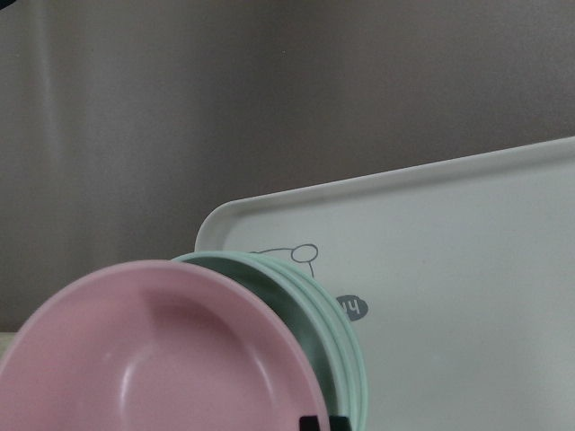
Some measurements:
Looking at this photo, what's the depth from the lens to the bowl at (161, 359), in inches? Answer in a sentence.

The bowl at (161, 359) has a depth from the camera of 7.8 in.

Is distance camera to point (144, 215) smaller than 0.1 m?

no

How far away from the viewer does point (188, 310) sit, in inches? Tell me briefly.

Point (188, 310) lies at roughly 7.6 in from the camera.

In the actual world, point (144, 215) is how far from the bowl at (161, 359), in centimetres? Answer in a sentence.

The bowl at (161, 359) lies at a distance from point (144, 215) of about 16.5 cm.

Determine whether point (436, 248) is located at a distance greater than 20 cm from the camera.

yes

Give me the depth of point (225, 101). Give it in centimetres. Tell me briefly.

From the lens, point (225, 101) is about 32.2 cm away.

